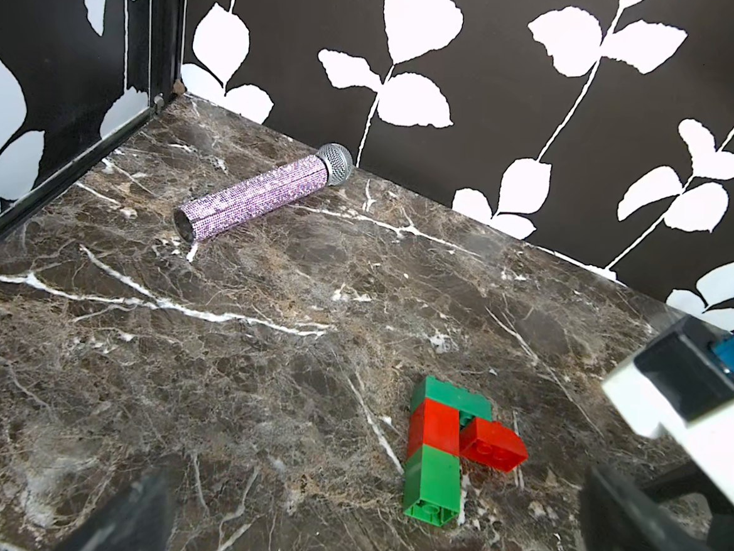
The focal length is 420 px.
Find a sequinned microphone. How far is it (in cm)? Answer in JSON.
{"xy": [213, 213], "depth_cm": 40.7}
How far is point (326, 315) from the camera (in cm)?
41.7
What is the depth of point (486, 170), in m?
0.627
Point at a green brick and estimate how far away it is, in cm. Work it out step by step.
Position in the image: (431, 469)
Edges: (405, 484), (460, 487)
Apparent size = √((460 - 405)² + (487 - 484)²) = 55 px
True size ≈ 4.0 cm
Depth = focal length · true size / apparent size = 420 · 4.0 / 55 = 30.5 cm
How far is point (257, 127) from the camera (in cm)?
59.5
